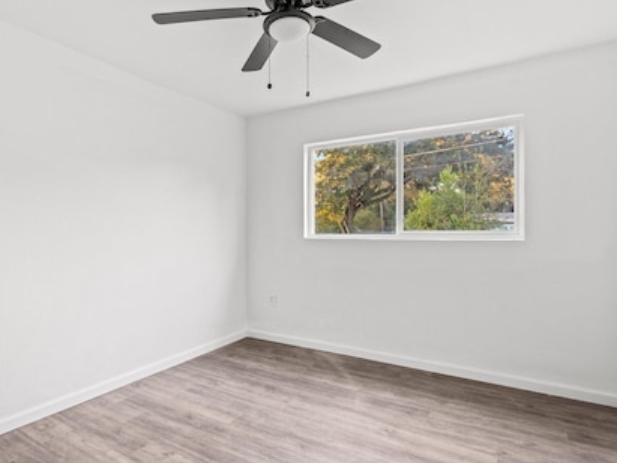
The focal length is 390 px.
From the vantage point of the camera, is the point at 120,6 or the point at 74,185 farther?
the point at 74,185

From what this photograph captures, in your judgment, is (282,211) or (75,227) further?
(282,211)

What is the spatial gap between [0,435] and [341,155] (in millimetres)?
3339

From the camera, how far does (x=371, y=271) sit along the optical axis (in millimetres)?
3577

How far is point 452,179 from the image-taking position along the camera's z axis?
337cm

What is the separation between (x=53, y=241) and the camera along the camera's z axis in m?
2.40

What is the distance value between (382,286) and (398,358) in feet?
2.04

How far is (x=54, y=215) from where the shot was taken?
2.41 meters

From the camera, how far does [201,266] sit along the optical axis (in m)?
3.63

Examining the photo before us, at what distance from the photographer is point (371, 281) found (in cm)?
357

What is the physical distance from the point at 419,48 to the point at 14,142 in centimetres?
262

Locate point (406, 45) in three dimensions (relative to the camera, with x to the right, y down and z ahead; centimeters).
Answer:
(62, -121, 264)

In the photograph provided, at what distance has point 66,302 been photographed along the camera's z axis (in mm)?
2473

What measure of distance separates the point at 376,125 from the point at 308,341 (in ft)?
6.98

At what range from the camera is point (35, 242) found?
7.53 feet

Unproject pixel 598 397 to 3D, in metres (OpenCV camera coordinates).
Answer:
(1.89, 1.10, 2.79)

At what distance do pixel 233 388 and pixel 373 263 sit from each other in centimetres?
159

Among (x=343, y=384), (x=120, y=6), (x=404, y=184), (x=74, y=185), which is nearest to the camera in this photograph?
(x=120, y=6)

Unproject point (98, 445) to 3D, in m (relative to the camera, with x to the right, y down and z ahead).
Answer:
(-1.16, 1.17, 2.05)

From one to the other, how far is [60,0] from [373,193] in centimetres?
273

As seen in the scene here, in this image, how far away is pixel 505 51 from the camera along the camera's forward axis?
281cm

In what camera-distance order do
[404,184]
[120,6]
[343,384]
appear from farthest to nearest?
[404,184]
[343,384]
[120,6]

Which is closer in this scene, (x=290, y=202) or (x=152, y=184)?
(x=152, y=184)
